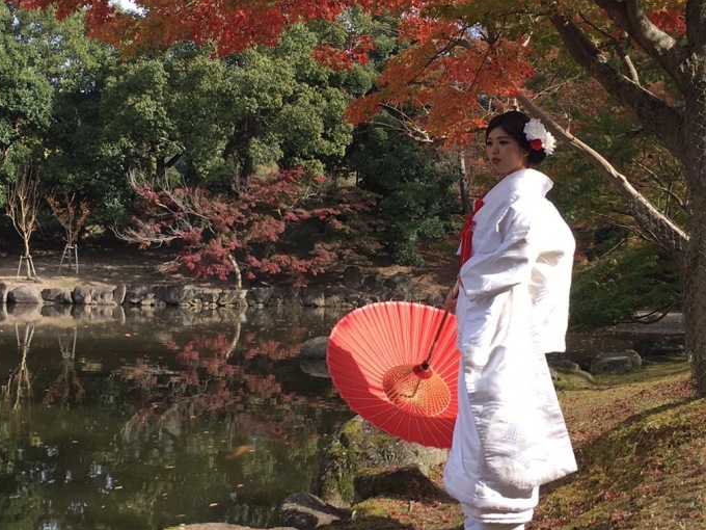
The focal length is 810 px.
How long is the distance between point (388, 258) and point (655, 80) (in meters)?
14.9

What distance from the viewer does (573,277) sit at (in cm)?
1141

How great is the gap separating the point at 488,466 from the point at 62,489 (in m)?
3.27

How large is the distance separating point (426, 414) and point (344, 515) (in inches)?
28.9

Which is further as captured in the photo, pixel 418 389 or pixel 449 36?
pixel 449 36

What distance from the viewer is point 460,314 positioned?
3520 millimetres

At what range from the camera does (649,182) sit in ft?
30.9

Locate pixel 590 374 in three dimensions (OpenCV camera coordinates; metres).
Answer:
(2.61, 1.20, 8.91)

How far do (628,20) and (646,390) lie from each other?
9.92ft

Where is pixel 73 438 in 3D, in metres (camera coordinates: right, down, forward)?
(-2.26, 1.40, 6.58)

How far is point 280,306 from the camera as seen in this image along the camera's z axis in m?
18.9

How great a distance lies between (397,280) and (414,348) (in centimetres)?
1603

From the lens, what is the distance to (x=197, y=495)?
5.38 meters

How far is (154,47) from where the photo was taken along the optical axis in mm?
6059

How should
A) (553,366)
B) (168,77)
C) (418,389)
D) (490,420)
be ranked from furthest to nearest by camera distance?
(168,77) → (553,366) → (418,389) → (490,420)

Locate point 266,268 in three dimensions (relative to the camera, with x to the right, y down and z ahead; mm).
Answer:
(-2068, 86, 19374)

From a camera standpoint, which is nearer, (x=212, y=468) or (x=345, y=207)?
(x=212, y=468)

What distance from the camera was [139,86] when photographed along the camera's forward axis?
63.5ft

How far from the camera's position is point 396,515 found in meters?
4.05

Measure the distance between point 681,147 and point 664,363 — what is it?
19.6 feet

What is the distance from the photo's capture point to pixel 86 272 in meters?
20.6

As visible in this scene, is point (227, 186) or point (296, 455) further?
point (227, 186)

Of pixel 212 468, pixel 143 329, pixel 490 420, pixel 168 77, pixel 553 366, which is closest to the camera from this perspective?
pixel 490 420
